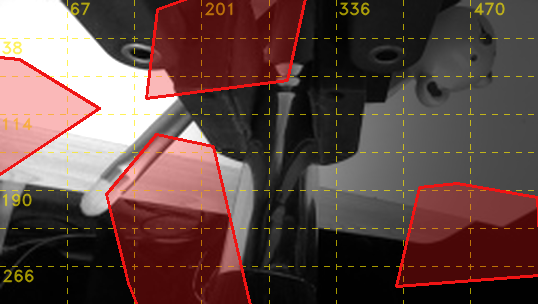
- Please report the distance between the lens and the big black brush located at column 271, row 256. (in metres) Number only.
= 0.08
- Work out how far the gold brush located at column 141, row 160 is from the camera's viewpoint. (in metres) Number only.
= 0.13
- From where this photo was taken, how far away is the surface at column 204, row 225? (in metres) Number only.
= 1.86
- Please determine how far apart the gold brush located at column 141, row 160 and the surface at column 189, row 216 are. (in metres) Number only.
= 1.76
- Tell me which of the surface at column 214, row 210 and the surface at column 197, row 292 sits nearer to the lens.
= surface at column 214, row 210
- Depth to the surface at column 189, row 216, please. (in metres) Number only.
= 1.85
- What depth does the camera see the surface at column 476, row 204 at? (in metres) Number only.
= 0.43
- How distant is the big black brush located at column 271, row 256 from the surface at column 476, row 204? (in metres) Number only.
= 0.41
